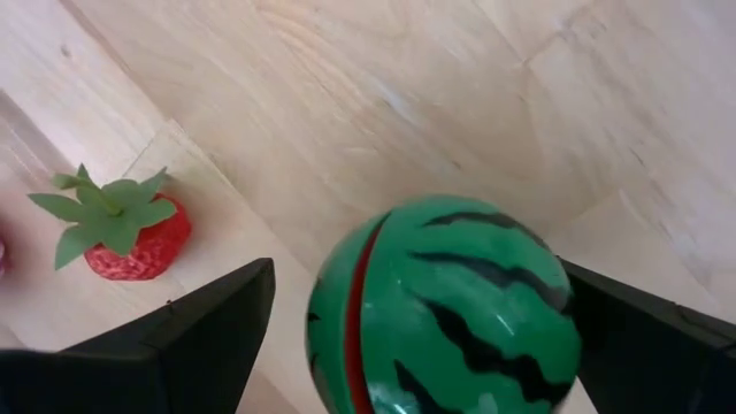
When passing the green striped ball at pixel (443, 311) over to the strawberry at pixel (121, 235), does the object travel rightward in the photo?
no

If a depth map placed the strawberry at pixel (121, 235) at the distance where the green striped ball at pixel (443, 311) really is, would the mapped distance for the strawberry at pixel (121, 235) be too low or too high?
too low

With equal real widths, which would appear wider in the image: the strawberry at pixel (121, 235) or the green striped ball at pixel (443, 311)?
the green striped ball

After turning this image a quarter turn counterclockwise, is the strawberry at pixel (121, 235) above or below the green striped ball at pixel (443, 311)?
below

